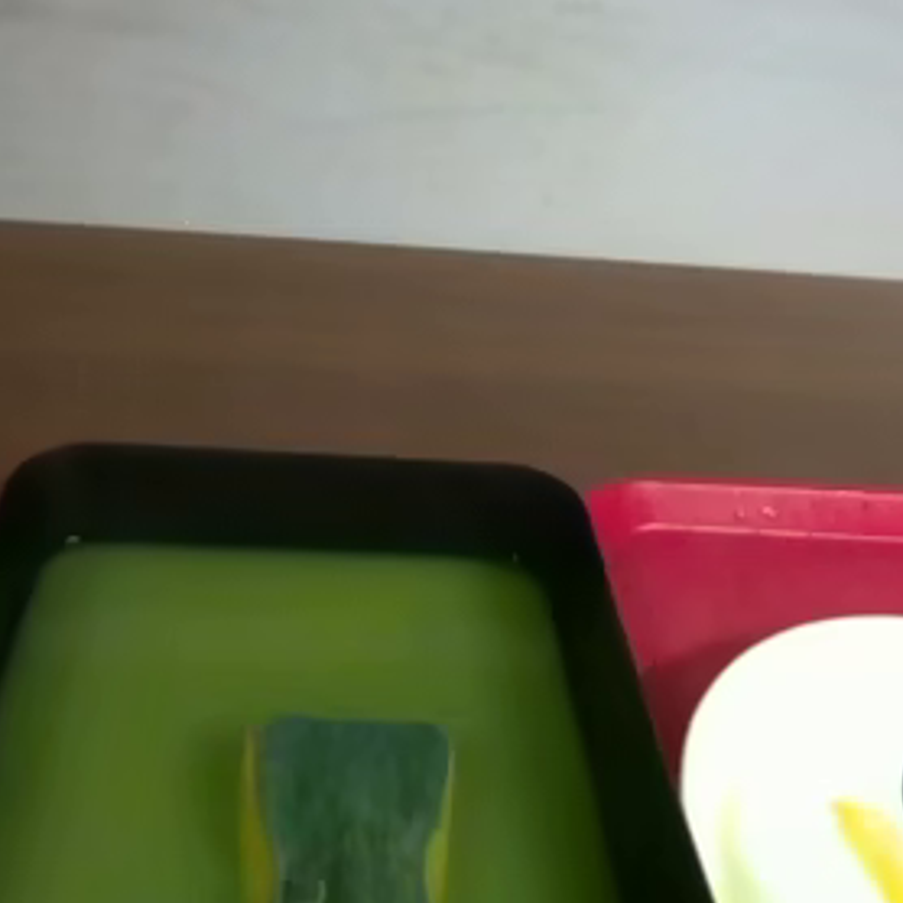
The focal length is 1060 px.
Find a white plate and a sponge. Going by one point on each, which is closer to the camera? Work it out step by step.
White plate: at (803, 719), depth ≈ 31.9 cm
Sponge: at (349, 777), depth ≈ 26.0 cm
Compare the depths: 26.0 < 31.9
Closer to the camera: sponge
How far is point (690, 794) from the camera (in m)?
0.279
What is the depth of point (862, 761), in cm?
31.4
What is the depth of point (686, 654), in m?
0.350
